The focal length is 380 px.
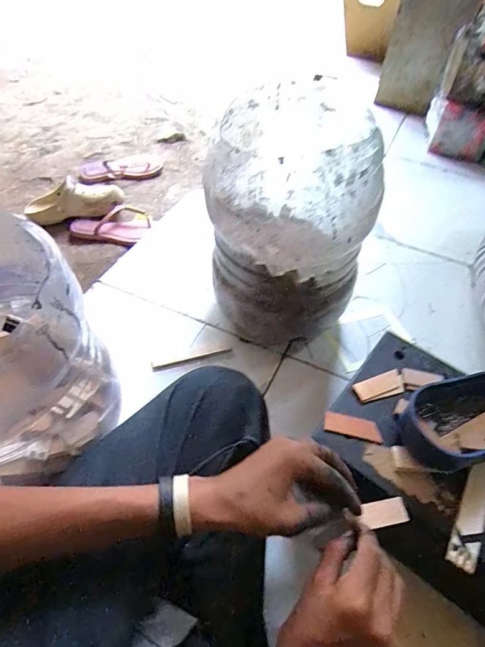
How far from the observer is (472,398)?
42.7 cm

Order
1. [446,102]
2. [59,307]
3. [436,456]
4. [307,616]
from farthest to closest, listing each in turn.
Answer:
1. [446,102]
2. [436,456]
3. [59,307]
4. [307,616]

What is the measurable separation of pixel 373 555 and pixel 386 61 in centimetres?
139.5

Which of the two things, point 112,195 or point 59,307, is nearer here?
point 59,307

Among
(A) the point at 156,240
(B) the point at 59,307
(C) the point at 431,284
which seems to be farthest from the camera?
(A) the point at 156,240

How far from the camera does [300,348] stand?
67.2 centimetres

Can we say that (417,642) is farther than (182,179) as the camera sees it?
No

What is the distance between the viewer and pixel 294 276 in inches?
20.25

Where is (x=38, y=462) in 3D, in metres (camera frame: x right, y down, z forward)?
(-0.235, 0.160, 0.444)

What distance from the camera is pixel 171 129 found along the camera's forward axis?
121.2cm

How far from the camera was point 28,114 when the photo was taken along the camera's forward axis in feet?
4.18

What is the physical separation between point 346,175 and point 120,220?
0.68 metres

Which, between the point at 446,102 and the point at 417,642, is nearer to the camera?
the point at 417,642

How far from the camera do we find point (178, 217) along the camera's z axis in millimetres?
876

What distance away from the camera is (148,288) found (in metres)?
0.87

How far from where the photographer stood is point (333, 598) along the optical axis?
29.4 centimetres

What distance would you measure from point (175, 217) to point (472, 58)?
0.82 m

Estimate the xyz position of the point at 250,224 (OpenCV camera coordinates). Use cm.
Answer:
(1.0, -11.6, 45.4)

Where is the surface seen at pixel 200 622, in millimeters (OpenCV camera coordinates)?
(-39, 280, 356)

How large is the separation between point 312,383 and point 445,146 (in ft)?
2.63

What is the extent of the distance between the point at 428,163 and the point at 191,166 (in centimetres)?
67.7

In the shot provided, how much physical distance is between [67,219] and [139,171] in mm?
258

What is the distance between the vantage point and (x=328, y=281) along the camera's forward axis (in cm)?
53.8
